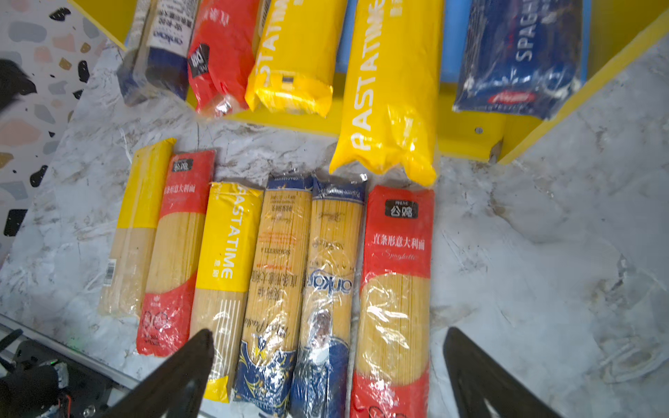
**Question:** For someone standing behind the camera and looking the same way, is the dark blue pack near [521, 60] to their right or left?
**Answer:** Right.

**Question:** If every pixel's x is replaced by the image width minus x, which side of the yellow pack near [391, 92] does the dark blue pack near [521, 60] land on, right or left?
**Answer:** Left.

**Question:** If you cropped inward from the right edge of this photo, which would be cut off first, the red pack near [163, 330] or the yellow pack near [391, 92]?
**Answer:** The yellow pack.

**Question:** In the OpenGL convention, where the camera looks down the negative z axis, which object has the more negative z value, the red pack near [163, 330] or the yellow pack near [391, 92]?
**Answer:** The red pack.

